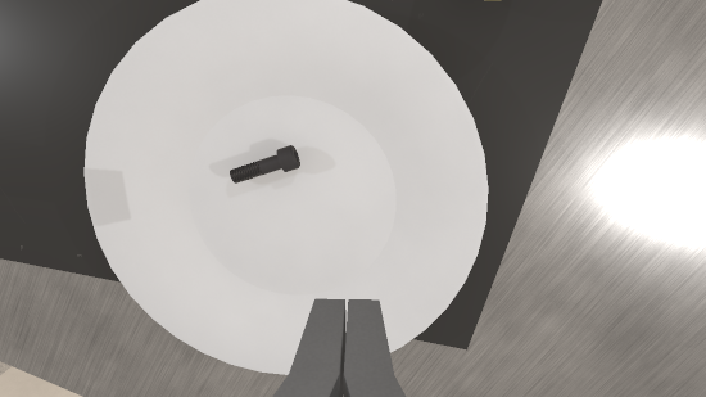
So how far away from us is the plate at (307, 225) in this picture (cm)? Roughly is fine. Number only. 20
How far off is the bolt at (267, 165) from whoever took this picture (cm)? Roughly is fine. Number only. 18
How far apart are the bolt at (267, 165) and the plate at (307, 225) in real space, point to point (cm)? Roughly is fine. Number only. 4
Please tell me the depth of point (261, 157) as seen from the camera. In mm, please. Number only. 184
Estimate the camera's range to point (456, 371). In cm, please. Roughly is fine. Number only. 23
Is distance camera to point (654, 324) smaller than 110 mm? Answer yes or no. no
